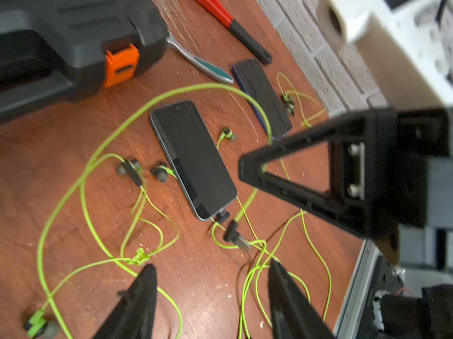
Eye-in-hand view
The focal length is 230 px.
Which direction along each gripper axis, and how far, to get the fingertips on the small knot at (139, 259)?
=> 7.6 centimetres to the left, 12.2 centimetres down and 9.6 centimetres forward
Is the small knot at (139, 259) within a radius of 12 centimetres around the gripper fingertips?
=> nope
